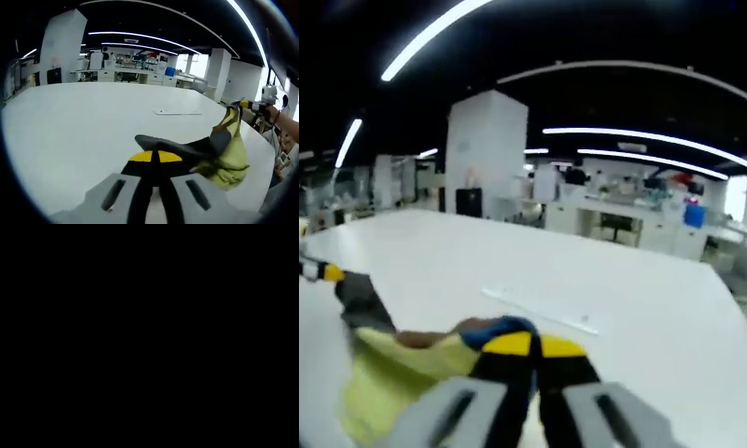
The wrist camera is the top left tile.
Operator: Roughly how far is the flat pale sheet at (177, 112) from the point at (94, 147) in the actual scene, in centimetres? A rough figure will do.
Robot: 42 centimetres
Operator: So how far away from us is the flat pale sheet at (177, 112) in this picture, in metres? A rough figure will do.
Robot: 0.51 metres
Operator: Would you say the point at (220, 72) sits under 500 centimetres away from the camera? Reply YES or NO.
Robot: YES
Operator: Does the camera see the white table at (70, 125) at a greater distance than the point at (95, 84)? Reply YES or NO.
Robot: NO
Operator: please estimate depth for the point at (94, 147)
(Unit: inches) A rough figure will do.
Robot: 8 inches
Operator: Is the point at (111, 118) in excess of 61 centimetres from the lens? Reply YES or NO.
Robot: NO
